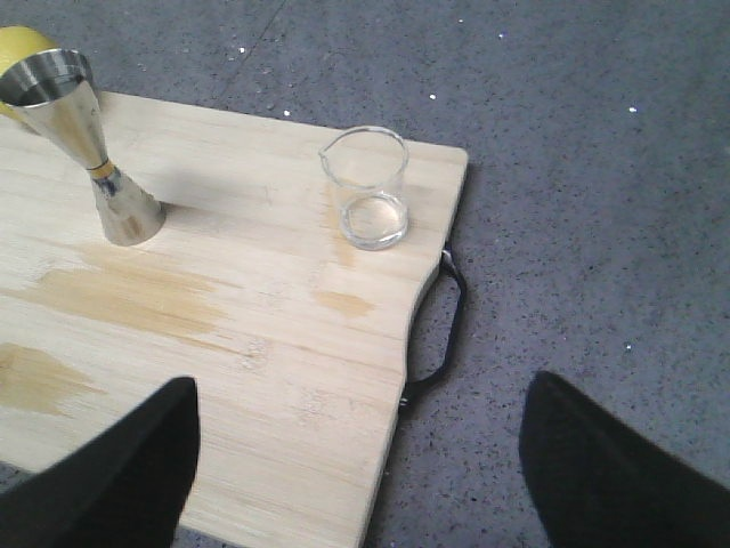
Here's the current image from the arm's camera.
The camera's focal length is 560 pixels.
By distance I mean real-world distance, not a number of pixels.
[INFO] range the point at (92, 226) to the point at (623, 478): 36.9 centimetres.
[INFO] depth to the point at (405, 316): 31.4 centimetres.
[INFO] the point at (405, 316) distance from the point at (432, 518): 10.3 centimetres.
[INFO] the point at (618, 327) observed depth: 32.2 centimetres.
